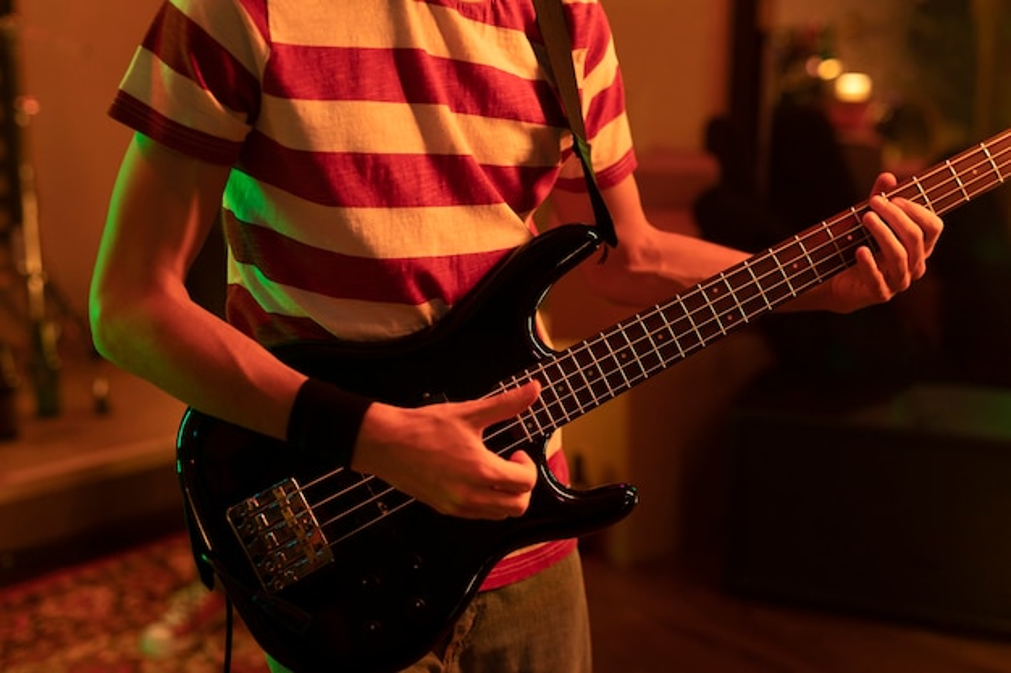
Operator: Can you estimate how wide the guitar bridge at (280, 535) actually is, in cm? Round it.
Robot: ~8 cm.
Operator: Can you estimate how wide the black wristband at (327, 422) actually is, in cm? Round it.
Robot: ~7 cm.
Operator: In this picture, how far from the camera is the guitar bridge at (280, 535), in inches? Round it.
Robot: ~50 in.
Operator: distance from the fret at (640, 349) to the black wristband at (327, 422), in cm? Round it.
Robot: ~33 cm.
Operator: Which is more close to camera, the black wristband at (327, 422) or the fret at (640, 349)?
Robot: The black wristband.
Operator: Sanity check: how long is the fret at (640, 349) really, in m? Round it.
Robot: ~0.05 m.
